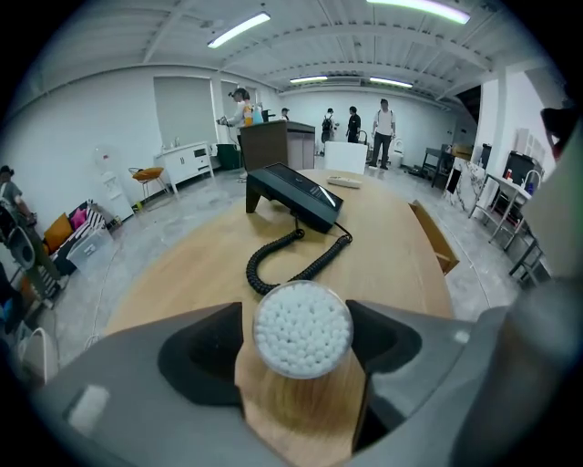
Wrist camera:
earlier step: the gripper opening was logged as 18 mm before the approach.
Point (417, 195) closer than the black desk phone at (296, 195)?
no
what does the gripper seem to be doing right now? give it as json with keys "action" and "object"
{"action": "holding or grasping", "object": "round clear container of cotton swabs"}
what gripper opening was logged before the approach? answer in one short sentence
the gripper opening was logged as 18 mm.
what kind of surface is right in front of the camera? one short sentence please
it's a light wooden table with a rounded edge.
How far off is point (230, 175) from whoever took this picture? Use metres.
2.62 m
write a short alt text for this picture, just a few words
wrist camera view of a gripper at a table in a large white room
Is point (404, 180) less than 1 m away from where the picture was taken?
no
